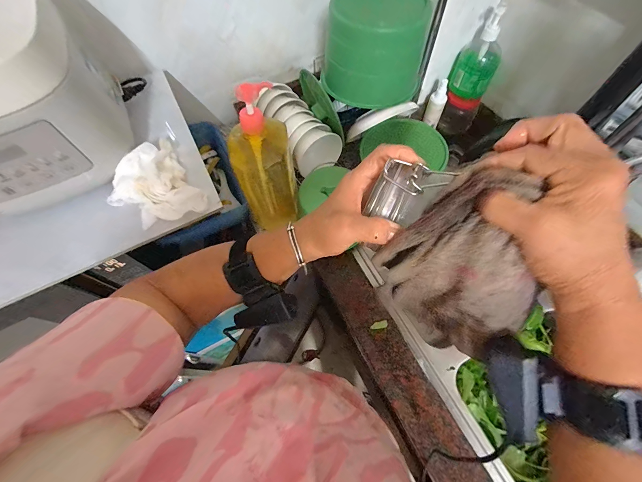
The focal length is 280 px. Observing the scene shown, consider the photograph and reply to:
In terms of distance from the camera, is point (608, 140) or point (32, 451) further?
point (608, 140)

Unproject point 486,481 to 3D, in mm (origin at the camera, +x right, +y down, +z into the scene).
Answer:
(257, 372, 440)

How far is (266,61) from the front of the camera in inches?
28.54

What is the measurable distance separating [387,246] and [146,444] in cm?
21.0

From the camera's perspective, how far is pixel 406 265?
0.233 m

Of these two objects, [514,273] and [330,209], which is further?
[330,209]

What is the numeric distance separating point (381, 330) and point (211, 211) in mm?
373

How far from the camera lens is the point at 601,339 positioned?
0.175 meters

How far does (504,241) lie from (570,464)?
166 millimetres

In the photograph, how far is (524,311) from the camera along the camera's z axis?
0.224 metres

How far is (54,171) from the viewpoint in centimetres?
37.9

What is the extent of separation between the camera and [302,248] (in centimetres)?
29.7

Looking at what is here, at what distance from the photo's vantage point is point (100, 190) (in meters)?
0.438

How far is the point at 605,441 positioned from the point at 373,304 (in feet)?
1.265

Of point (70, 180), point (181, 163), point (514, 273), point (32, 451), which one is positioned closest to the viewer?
point (32, 451)

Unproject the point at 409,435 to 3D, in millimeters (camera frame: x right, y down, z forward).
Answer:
(142, 313, 457)

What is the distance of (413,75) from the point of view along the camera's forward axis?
57.5 centimetres

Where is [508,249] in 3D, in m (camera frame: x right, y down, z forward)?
(0.132, 0.006, 0.199)

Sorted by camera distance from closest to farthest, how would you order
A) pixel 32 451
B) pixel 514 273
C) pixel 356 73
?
pixel 32 451 < pixel 514 273 < pixel 356 73

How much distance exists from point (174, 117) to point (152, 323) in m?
0.415

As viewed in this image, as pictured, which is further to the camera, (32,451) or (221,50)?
(221,50)

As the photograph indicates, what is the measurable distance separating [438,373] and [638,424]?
369 millimetres

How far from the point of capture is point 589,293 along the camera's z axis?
6.92 inches
